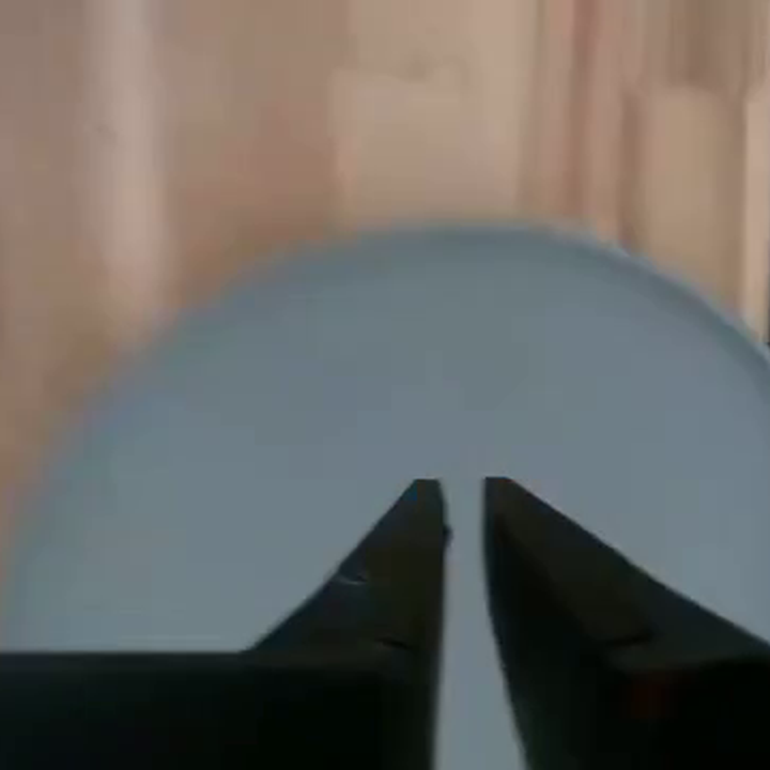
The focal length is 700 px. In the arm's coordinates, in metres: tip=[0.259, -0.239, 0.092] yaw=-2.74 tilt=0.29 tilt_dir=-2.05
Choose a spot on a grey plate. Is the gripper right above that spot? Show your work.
Grey plate: pixel (435, 366)
Spot straight below the gripper: (359, 406)
Gap right in the picture ≈ 0.022 m
Gap up in the picture ≈ 0.011 m
Picture right, in the arm's axes = (cos(yaw), sin(yaw)) = (cos(-2.74), sin(-2.74)) = (-0.920, -0.391)
Picture up, in the arm's axes = (-sin(yaw), cos(yaw)) = (0.391, -0.920)
Move = gap right · picture right + gap up · picture up = 0.022 · (-0.920, -0.391) + 0.011 · (0.391, -0.920) = (-0.016, -0.019) m
Target = tip + move = (0.259, -0.239) + (-0.016, -0.019) = (0.243, -0.258) m
Distance to move = √((-0.016)² + (-0.019)²) = 0.025 m
Lined up (within 0.02 m)? 0.025 ≥ 0.02, so no
